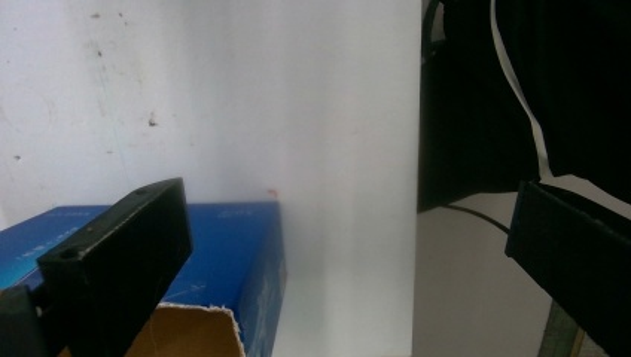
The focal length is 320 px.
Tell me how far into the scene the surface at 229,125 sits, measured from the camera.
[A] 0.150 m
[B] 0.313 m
[B] 0.313 m

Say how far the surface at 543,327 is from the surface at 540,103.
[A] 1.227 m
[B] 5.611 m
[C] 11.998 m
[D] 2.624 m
[A] 1.227 m

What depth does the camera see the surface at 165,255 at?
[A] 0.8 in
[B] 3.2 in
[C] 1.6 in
[B] 3.2 in

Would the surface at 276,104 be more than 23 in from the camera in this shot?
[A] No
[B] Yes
[A] No

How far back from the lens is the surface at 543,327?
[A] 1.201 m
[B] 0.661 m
[A] 1.201 m

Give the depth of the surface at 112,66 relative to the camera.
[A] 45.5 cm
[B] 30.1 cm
[B] 30.1 cm

